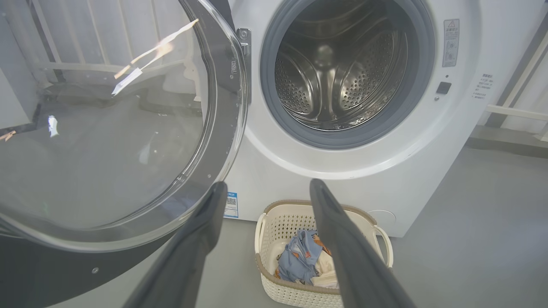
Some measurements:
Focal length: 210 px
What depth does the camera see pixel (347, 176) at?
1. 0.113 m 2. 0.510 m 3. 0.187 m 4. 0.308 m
2. 0.510 m
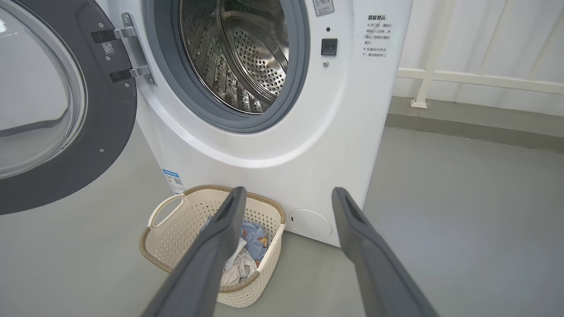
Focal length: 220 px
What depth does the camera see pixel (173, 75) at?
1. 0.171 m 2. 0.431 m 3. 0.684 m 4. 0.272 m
2. 0.431 m
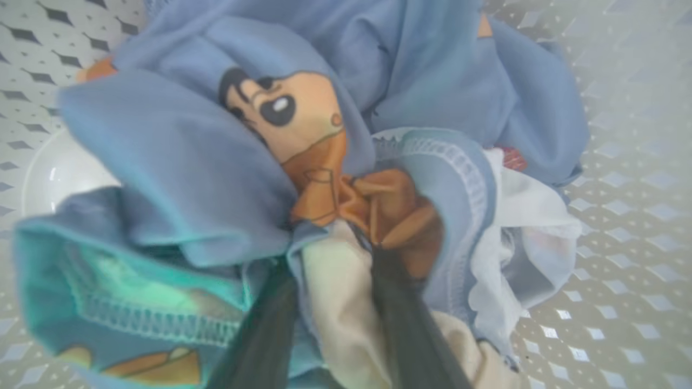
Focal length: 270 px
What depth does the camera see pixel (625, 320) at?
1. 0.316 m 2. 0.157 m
2. 0.157 m
